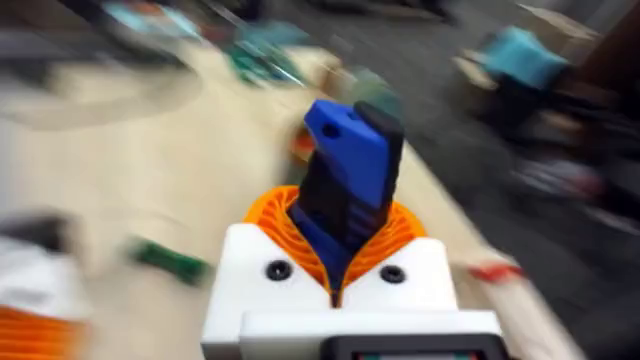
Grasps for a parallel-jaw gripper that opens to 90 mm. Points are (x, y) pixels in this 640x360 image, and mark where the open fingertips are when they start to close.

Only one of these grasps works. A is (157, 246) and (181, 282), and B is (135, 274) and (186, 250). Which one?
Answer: B

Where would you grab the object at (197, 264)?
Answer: [[158, 285], [179, 244]]

